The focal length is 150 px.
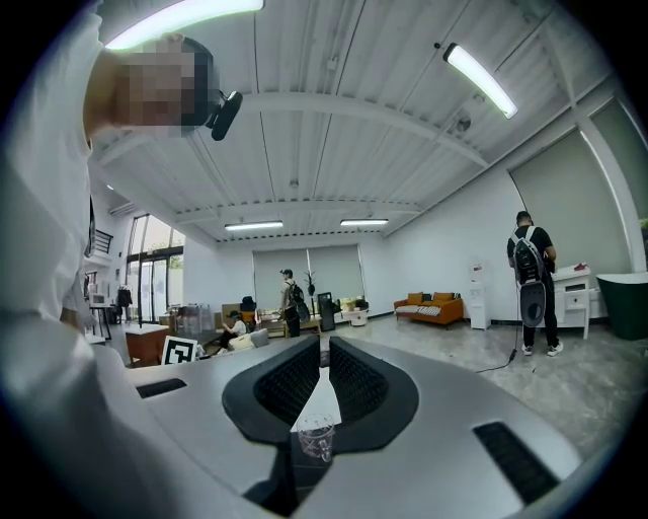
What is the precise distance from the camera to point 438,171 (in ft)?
7.216

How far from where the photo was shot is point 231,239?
4238 millimetres

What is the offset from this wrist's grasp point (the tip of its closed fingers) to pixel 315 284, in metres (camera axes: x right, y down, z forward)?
(-0.295, 0.699, 4.672)

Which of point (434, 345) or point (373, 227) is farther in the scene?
point (373, 227)

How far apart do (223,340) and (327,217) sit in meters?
3.803

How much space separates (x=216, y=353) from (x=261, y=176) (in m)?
3.454

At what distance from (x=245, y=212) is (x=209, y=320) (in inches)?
131.14

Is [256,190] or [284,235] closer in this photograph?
[256,190]

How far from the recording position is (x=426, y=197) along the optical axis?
3090 mm

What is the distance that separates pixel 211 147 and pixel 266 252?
3.554m

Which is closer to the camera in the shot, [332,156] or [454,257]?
[332,156]

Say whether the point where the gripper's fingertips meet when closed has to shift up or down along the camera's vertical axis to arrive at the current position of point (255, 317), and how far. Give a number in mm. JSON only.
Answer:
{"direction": "down", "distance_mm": 1509}

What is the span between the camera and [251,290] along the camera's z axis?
4.262 m

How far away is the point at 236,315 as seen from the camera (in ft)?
10.224

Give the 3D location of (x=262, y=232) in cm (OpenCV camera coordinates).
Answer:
(-176.9, -79.4, 413.1)

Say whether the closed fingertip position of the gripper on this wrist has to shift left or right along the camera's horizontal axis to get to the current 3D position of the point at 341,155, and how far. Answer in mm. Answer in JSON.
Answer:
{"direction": "right", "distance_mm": 239}

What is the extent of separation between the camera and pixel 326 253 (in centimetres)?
502.3

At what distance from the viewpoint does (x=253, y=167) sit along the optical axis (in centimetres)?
184.2

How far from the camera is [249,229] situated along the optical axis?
12.449 ft

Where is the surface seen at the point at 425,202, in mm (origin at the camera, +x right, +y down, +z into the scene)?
(2443, -1415, 3184)

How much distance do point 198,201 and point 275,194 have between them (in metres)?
1.458

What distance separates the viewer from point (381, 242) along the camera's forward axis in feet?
17.072

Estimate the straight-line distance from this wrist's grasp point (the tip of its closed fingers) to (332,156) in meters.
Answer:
2.307

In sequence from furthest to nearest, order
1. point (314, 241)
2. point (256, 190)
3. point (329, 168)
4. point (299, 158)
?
point (314, 241)
point (256, 190)
point (329, 168)
point (299, 158)

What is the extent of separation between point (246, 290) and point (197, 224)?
88.90 inches

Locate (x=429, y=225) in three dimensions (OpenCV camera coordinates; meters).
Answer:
(2.613, -0.874, 3.329)

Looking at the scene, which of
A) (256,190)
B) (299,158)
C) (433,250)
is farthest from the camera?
(433,250)
